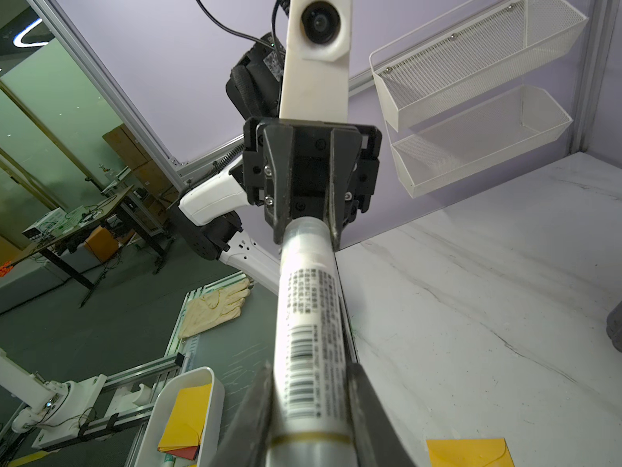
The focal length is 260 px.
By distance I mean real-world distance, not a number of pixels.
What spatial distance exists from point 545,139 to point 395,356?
54.3 centimetres

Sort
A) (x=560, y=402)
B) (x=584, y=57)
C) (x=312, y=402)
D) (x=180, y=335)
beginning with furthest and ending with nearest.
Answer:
1. (x=180, y=335)
2. (x=584, y=57)
3. (x=560, y=402)
4. (x=312, y=402)

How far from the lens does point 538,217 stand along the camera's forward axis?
63.4cm

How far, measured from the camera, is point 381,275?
2.322 feet

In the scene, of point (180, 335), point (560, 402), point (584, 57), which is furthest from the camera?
point (180, 335)

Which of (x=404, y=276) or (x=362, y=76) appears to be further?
(x=404, y=276)

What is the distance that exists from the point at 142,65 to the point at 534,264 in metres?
0.93

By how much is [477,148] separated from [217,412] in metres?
0.86

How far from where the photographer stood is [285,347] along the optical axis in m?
0.09

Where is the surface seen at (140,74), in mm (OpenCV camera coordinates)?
(-382, -332, 579)

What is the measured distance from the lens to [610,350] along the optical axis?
1.387 feet

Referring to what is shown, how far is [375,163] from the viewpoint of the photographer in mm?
206

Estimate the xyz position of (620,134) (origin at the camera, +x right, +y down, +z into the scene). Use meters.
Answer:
(0.741, -0.221, 0.639)

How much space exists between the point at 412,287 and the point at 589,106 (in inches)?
24.53

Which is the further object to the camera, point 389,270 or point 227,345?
point 227,345

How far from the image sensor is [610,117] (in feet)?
2.12

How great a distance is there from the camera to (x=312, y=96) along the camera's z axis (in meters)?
0.18

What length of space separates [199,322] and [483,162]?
0.89m

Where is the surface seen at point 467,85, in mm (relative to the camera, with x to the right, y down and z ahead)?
(298, -262, 502)

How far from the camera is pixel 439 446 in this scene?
0.43 m

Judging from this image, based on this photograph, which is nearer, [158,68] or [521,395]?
[521,395]

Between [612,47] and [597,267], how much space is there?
0.47m

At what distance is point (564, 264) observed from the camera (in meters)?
0.54
